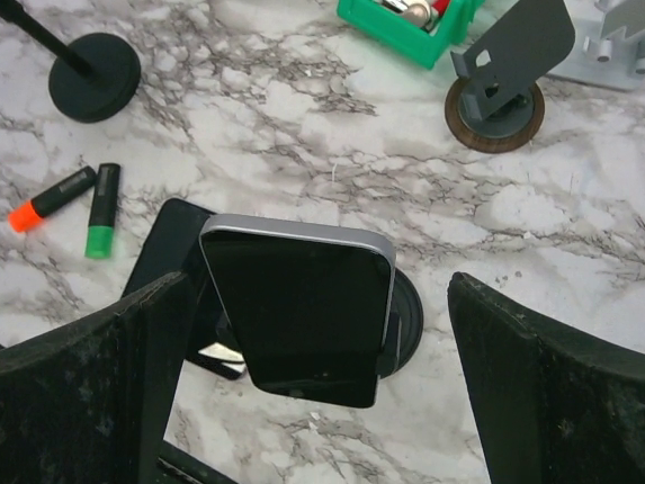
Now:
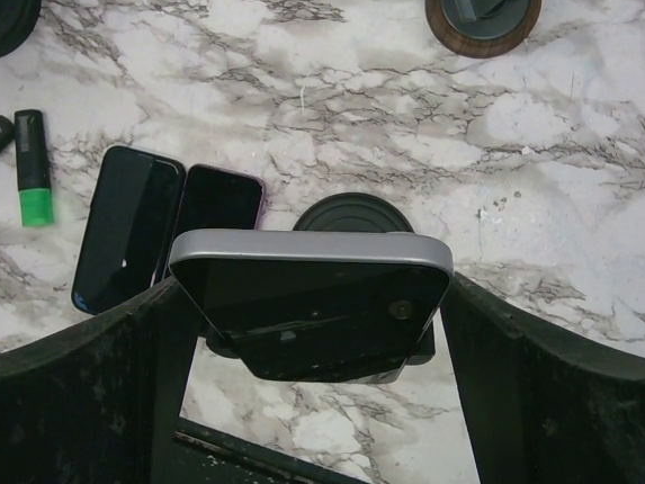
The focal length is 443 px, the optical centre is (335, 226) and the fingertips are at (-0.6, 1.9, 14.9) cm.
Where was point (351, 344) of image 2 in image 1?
[327, 339]
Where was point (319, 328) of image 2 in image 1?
[301, 314]
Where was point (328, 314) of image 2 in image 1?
[307, 298]
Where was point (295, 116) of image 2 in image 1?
[325, 188]
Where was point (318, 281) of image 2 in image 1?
[298, 260]
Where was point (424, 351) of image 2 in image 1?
[389, 351]
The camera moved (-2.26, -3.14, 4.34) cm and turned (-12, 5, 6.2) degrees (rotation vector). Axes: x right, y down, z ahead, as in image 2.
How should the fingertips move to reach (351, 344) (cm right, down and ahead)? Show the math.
Same point in image 1: (327, 339)
Lens distortion: small
Corrected for the turn = (327, 339) rotated by (12, -5, -6.2) degrees = (296, 247)
Shift in y = 247 - 344 = -97 px
Pixels from centre = 247 - 226 = 21 px
Depth = (focal length * move down - pixels from centre * move ahead) / shift = (443 * (-3.14) - 21 * 4.34) / (-97) = (-1391.02 - 91.14) / (-97) = -1482.16 / (-97) = 15.3 cm
Right of the camera = (x - centre x) * depth / focal length = (351 - 335) * 15.3 / 443 = 0.6 cm
Down from the camera = (y - centre y) * depth / focal length = (344 - 226) * 15.3 / 443 = 4.1 cm
From the fingertips = (right, down, depth) - fingertips = (0.6, 4.1, 15.3) - (-0.6, 1.9, 14.9) = (1.2, 2.2, 0.4) cm
Is that point where the fingertips would close? maybe
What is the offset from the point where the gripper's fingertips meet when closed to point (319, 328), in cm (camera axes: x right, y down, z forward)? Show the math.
Same point in image 1: (301, 314)
Lens distortion: small
Corrected for the turn = (301, 314) rotated by (12, -5, -6.2) degrees = (267, 226)
Shift in y = 226 - 328 = -102 px
Pixels from centre = 226 - 226 = 0 px
Depth = (focal length * move down - pixels from centre * move ahead) / shift = (443 * (-3.14) - 0 * 4.34) / (-102) = (-1391.02 - 0) / (-102) = -1391.02 / (-102) = 13.6 cm
Right of the camera = (x - centre x) * depth / focal length = (319 - 335) * 13.6 / 443 = -0.5 cm
Down from the camera = (y - centre y) * depth / focal length = (328 - 226) * 13.6 / 443 = 3.1 cm
From the fingertips = (right, down, depth) - fingertips = (-0.5, 3.1, 13.6) - (-0.6, 1.9, 14.9) = (0.1, 1.2, -1.3) cm
Is that point where the fingertips would close? yes
